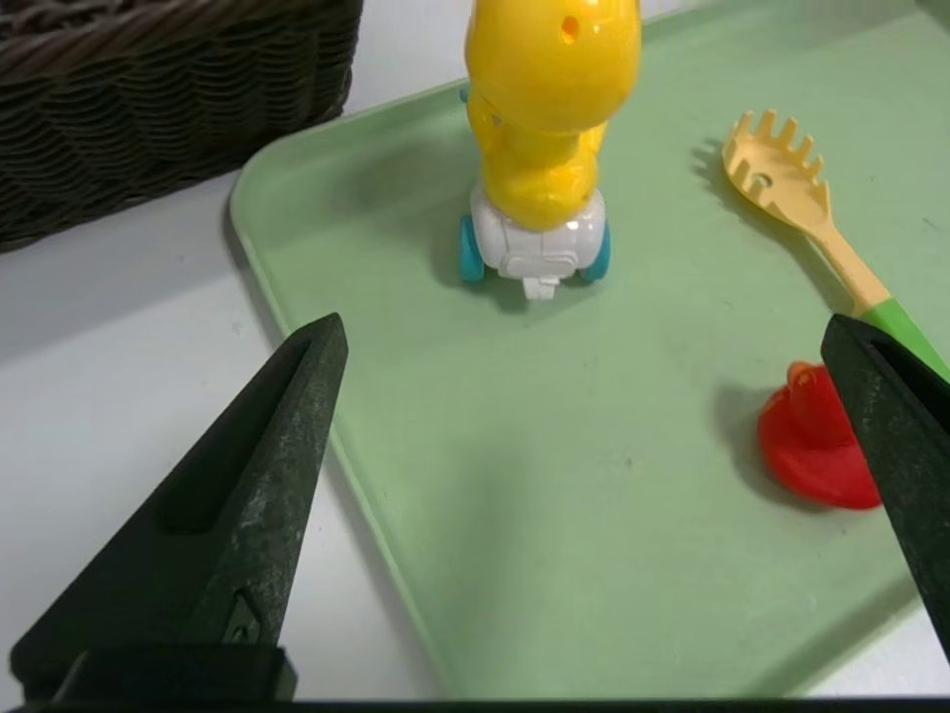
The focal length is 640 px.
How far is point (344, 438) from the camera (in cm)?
22.5
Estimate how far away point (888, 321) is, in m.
0.248
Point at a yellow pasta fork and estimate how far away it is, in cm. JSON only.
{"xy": [812, 219], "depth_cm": 26.9}
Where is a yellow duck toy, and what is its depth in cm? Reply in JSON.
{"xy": [543, 139], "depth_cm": 20.5}
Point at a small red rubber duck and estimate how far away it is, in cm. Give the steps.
Position in the image: (817, 445)
Endpoints: (783, 386), (833, 507)
Size in the image = sqrt((833 - 783)^2 + (507 - 386)^2) = 131 px
Actual size ≈ 4.4 cm
Distance from the camera = focal length * actual size / size in the image = 640 * 4.4 / 131 = 21.5 cm
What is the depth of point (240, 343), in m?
0.239
